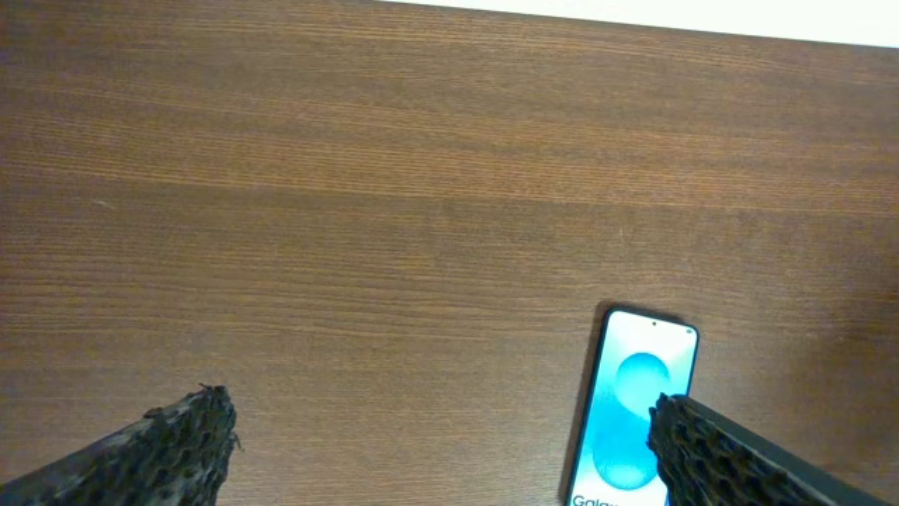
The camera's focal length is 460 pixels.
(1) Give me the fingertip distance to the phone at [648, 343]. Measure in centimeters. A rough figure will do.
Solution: 30
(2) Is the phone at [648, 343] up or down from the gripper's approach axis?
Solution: down
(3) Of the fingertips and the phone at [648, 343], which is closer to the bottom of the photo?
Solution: the fingertips
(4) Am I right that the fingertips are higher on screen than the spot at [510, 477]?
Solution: yes
